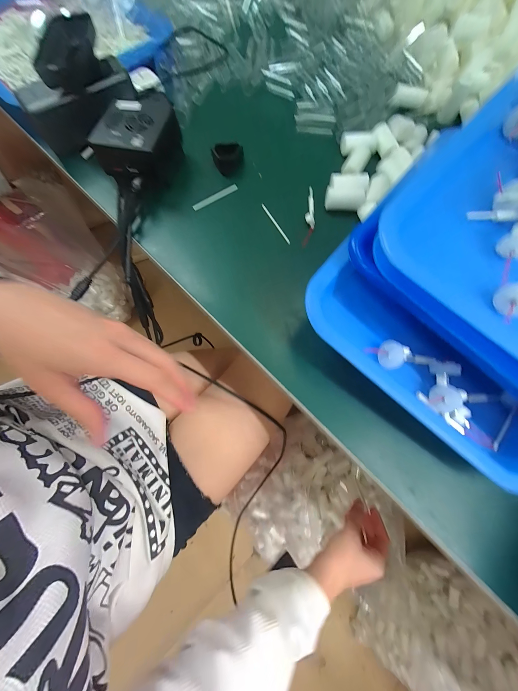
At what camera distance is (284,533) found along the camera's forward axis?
533 mm

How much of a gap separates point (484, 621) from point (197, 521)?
2.360 ft

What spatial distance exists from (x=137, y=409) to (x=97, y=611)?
8.14 inches

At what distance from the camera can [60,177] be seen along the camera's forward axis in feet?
2.104

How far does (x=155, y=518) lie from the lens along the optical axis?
295 millimetres

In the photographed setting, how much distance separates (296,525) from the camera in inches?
20.53

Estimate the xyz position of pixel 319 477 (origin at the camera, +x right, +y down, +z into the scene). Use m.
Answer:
(0.129, 0.282, 0.515)

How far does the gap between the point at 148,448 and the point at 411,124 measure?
0.537 m

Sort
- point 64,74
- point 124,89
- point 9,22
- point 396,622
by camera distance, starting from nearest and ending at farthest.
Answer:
point 64,74 < point 124,89 < point 9,22 < point 396,622

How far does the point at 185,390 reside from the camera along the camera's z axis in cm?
20.4

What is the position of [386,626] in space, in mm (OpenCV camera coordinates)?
(334, 738, 634)

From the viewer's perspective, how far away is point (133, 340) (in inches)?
7.17

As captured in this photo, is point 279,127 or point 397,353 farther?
point 279,127

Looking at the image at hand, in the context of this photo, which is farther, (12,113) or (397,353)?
(12,113)

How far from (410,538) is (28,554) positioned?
98.2 centimetres

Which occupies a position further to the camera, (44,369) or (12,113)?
(12,113)

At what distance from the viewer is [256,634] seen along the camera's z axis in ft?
0.821

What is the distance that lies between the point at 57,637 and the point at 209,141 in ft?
1.537

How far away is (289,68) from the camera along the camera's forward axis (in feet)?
1.173

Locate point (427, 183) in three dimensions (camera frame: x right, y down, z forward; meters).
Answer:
(0.119, -0.114, 0.171)

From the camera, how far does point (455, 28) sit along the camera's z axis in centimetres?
31.7

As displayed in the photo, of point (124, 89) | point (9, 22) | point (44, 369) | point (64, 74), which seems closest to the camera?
point (44, 369)

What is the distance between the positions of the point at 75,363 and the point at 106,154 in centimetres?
24.8
